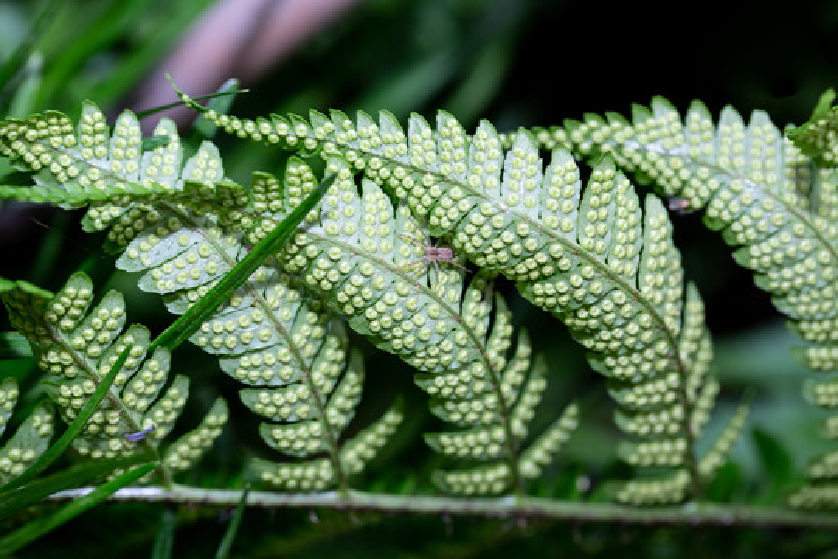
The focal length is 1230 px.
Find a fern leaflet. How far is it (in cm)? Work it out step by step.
Location: (550, 260)
Edge pixels: (182, 97), (741, 423)
Size in pixels = sqrt((741 - 182)**2 + (423 - 97)**2) = 647 px
Physical size ~ 7.5 cm
Distance from the camera = focal length * physical size / size in pixels = 1230 * 7.5 / 647 = 14.3 cm
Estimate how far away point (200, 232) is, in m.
0.137
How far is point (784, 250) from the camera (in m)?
0.153
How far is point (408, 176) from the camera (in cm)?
13.9
